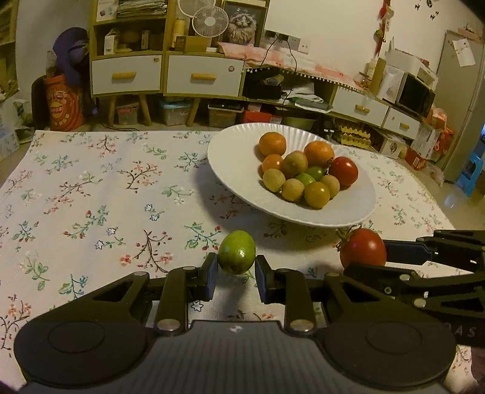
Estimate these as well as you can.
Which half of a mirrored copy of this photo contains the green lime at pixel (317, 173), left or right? left
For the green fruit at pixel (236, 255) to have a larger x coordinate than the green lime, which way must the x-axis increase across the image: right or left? left
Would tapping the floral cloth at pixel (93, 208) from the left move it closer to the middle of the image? yes
